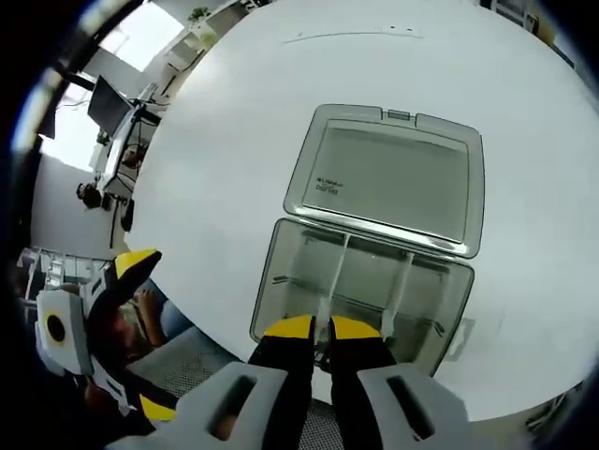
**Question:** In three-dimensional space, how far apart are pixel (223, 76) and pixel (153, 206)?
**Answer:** Around 35 centimetres.

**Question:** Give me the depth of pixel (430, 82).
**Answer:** Approximately 17 centimetres.

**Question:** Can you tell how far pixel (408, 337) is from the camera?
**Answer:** 15 centimetres.

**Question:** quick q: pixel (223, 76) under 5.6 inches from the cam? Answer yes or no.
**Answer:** No

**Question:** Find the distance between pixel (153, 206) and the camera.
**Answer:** Somewhere near 34 centimetres.

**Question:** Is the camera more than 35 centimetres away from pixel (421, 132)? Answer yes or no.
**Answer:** No

